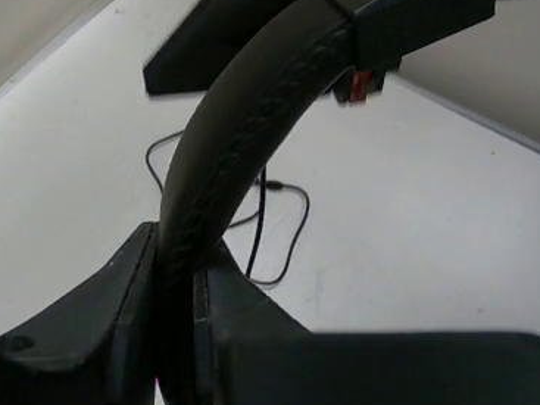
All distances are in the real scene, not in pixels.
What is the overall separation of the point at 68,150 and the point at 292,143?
27.2 centimetres

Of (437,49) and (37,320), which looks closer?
(37,320)

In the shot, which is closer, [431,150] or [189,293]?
[189,293]

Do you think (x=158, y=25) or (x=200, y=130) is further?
(x=158, y=25)

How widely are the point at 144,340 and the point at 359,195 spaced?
60.0cm

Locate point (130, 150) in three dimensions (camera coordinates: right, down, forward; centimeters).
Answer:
(-17.0, -6.2, 68.2)

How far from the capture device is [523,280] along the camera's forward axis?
64.0 centimetres

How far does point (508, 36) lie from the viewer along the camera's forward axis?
674 millimetres

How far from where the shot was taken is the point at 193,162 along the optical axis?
109 millimetres

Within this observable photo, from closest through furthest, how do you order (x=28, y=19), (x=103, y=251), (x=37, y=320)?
(x=37, y=320), (x=103, y=251), (x=28, y=19)

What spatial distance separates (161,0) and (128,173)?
0.958 feet

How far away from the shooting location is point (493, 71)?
719 millimetres

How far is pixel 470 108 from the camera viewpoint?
0.770 meters

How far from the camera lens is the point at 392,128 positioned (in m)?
0.725

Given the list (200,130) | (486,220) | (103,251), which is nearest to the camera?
(200,130)

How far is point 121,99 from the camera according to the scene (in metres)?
0.718

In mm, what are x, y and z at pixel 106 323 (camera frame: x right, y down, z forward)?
(-24, 17, 82)

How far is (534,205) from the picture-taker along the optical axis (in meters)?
0.686

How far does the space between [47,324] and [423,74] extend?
754 millimetres

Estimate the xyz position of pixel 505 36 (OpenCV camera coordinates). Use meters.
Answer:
(0.267, -0.190, 0.675)

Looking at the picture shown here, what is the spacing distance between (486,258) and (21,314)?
1.632 feet

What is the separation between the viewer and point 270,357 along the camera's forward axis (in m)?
0.034

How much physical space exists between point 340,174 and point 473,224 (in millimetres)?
156
